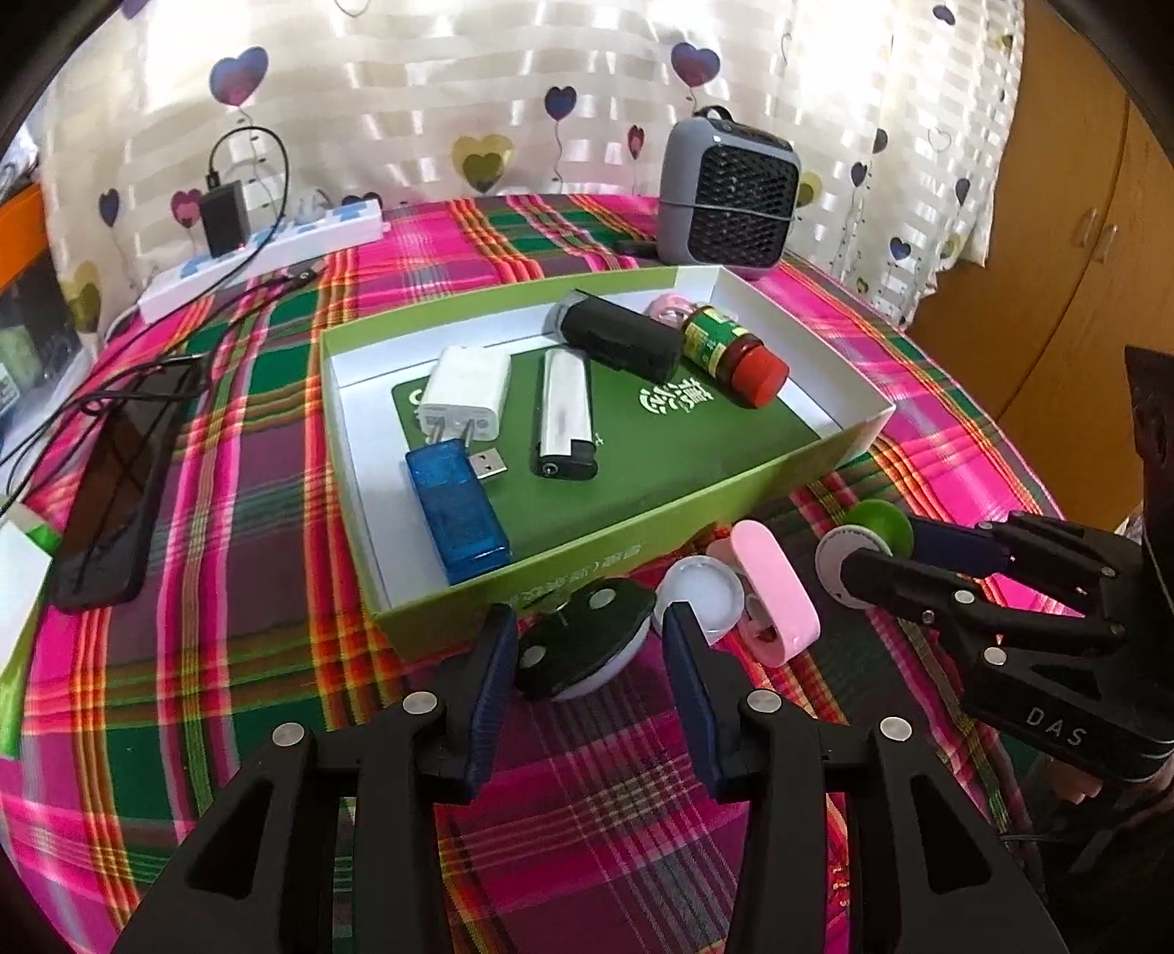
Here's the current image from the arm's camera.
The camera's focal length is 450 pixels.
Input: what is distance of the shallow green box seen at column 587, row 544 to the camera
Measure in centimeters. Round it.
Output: 12 centimeters.
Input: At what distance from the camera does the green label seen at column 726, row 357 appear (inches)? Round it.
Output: 8 inches.
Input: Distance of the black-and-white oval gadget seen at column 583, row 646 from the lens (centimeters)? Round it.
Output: 11 centimeters.
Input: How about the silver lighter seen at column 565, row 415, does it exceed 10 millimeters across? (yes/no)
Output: Yes.
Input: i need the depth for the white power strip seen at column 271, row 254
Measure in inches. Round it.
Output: 11 inches.
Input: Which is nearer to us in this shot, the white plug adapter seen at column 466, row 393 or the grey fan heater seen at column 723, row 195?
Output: The white plug adapter.
